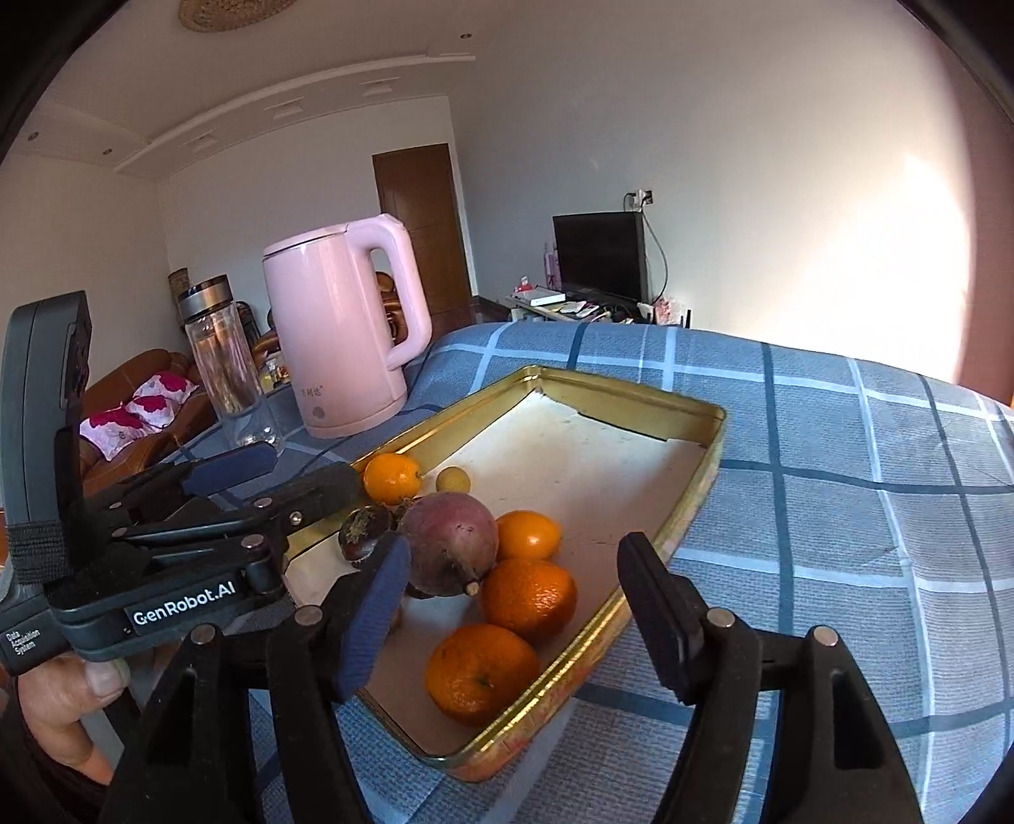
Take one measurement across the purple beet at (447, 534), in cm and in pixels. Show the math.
Physical span ~ 4.9 cm
Opposite edges: (444, 492), (453, 595)
Apparent span = sqrt((453 - 444)**2 + (595 - 492)**2) = 103 px
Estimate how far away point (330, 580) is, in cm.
21.8
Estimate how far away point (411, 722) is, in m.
0.140
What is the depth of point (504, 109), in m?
2.302
